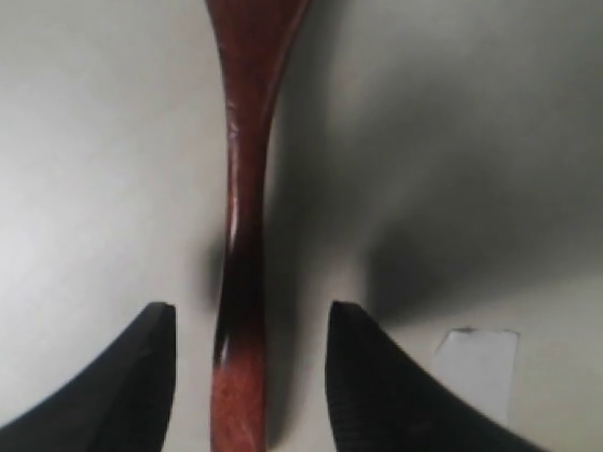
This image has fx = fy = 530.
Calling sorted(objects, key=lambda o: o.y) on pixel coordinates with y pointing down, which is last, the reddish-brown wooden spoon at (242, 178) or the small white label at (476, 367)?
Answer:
The small white label
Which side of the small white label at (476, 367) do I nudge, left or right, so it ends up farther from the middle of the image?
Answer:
Left
